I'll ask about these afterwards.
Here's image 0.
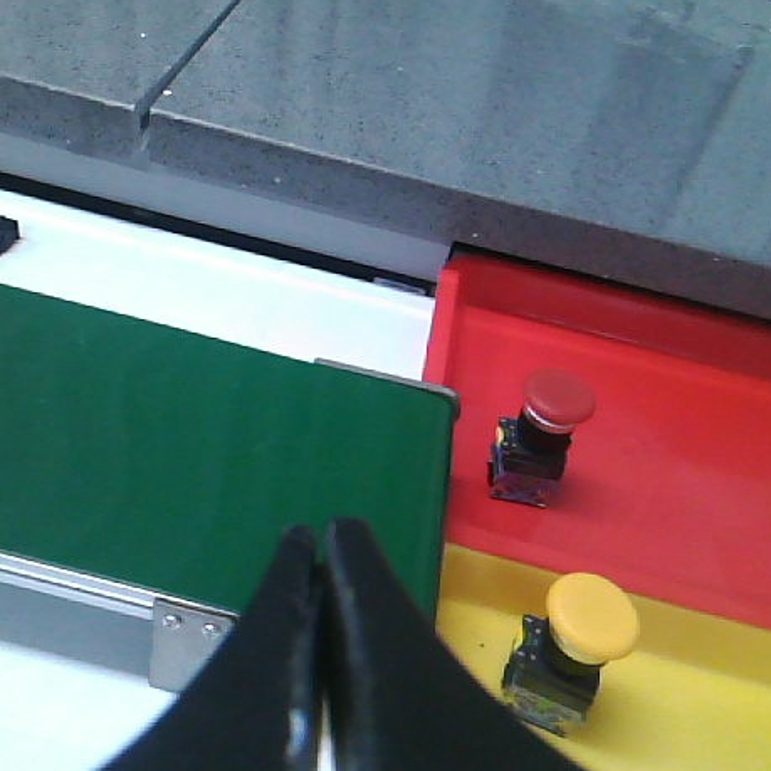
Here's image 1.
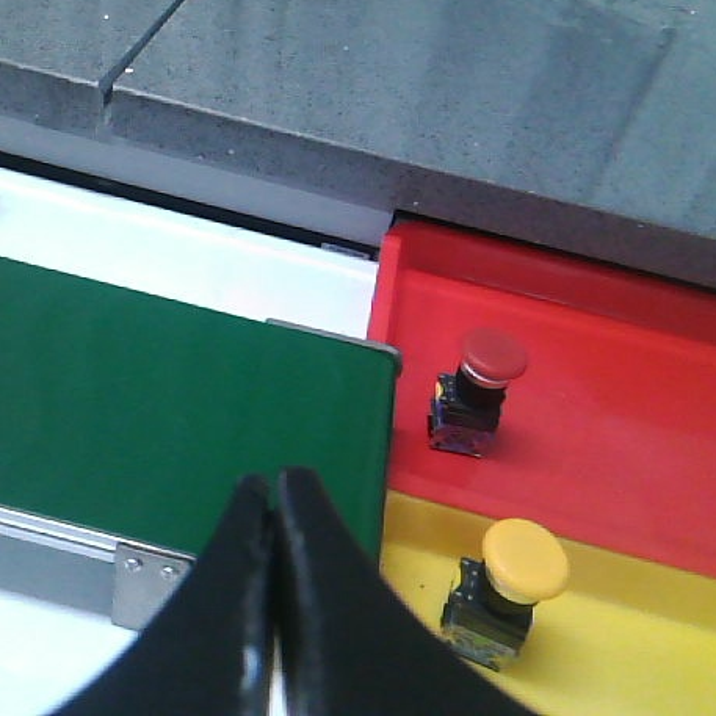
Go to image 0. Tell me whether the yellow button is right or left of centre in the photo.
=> right
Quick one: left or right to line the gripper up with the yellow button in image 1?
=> right
